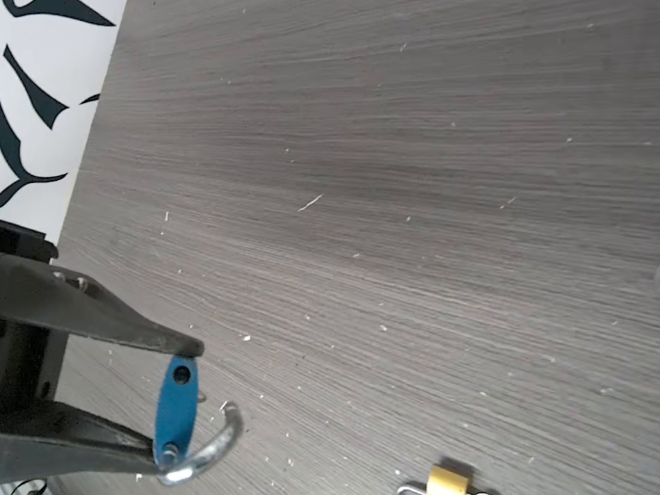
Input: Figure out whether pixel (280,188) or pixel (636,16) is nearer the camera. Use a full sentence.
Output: Depth-wise, of pixel (636,16) and pixel (280,188), the nearer is pixel (636,16).
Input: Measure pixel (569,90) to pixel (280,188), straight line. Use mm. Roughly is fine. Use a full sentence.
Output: Between pixel (569,90) and pixel (280,188), the distance is 205 millimetres.
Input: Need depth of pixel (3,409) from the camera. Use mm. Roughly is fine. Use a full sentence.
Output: The estimated depth of pixel (3,409) from the camera is 164 millimetres.
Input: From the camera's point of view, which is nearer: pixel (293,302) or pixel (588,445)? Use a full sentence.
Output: Depth-wise, of pixel (293,302) and pixel (588,445), the nearer is pixel (588,445).
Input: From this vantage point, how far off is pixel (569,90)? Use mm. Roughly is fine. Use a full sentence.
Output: Along the camera's viewing axis, pixel (569,90) is 306 millimetres out.
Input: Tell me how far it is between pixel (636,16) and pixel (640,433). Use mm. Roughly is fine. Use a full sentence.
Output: Pixel (636,16) and pixel (640,433) sit about 203 millimetres from each other.
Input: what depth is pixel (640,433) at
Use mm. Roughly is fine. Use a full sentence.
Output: The photo places pixel (640,433) at a depth of 250 millimetres.
